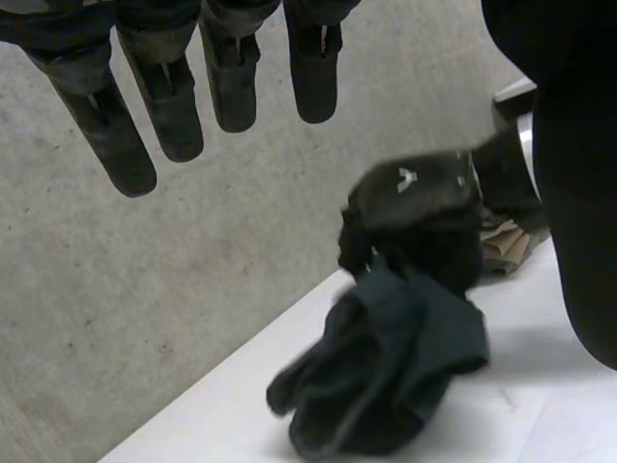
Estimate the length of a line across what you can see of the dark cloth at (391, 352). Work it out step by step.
Physical size ~ 19.3 cm
Edge pixels: (297, 450), (449, 292)
Apparent size = sqrt((449 - 297)**2 + (450 - 292)**2) = 219 px
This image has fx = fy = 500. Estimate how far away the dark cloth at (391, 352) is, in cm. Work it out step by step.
Distance = focal length * physical size / apparent size = 500 * 19.3 / 219 = 44.1 cm
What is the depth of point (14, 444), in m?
0.609
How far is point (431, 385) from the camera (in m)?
0.400
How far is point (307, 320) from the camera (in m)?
0.842
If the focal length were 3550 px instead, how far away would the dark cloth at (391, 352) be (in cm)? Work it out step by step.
Distance = focal length * physical size / apparent size = 3550 * 19.3 / 219 = 312.9 cm
